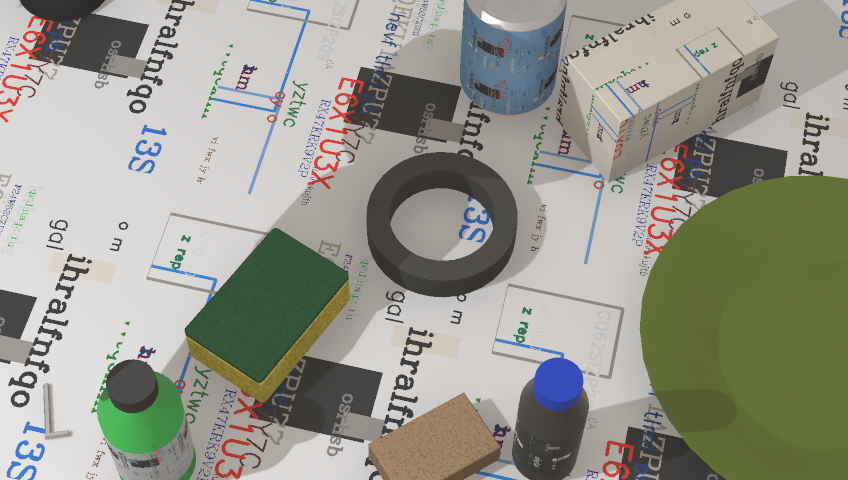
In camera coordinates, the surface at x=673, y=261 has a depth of one hundred thirteen centimetres.
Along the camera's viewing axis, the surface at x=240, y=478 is one hundred six centimetres out.
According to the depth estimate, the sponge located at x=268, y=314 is one hundred nine centimetres from the camera.
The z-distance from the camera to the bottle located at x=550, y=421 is ninety-nine centimetres.
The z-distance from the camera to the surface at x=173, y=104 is one hundred twenty-two centimetres.
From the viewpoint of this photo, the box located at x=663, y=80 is one hundred fourteen centimetres away.
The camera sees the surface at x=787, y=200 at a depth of one hundred sixteen centimetres.
